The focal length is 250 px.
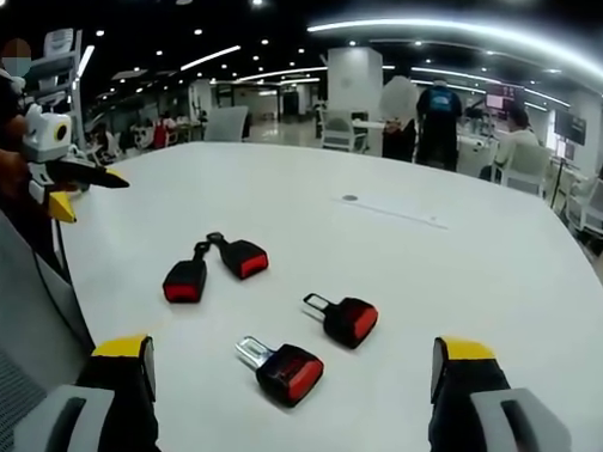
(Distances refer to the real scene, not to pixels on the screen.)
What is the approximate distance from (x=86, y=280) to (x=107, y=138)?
5.80 metres

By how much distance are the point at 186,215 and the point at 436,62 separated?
20.930 feet

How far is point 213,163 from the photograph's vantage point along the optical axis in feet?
3.65

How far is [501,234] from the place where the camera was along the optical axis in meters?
0.45

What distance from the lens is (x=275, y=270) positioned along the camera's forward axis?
14.72 inches

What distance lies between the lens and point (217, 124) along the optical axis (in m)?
1.92

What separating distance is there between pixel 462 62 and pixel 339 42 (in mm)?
2964

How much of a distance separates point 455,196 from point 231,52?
690.6 cm

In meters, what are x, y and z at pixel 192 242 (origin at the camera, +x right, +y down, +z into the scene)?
(-0.209, 0.030, 0.453)

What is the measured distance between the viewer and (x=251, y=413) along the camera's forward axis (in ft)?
0.58

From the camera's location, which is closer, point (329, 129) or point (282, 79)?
point (329, 129)

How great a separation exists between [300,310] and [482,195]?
754 millimetres

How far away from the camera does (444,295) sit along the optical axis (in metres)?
0.30

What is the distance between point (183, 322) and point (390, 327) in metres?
0.25

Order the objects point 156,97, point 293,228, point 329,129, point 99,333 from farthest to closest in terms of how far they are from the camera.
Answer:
point 156,97, point 329,129, point 293,228, point 99,333

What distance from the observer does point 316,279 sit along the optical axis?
355 mm

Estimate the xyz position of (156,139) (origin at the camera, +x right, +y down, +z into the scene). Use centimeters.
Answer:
(-342.7, -210.9, 508.8)

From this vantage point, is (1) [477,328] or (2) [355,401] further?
(1) [477,328]

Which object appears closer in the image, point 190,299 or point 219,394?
point 219,394

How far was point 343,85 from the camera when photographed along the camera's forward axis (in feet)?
16.49

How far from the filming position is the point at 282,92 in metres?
6.04

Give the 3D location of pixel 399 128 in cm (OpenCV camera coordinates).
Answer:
(111.8, -110.6, 258.9)

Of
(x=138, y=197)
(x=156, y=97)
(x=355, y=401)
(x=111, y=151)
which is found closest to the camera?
(x=355, y=401)
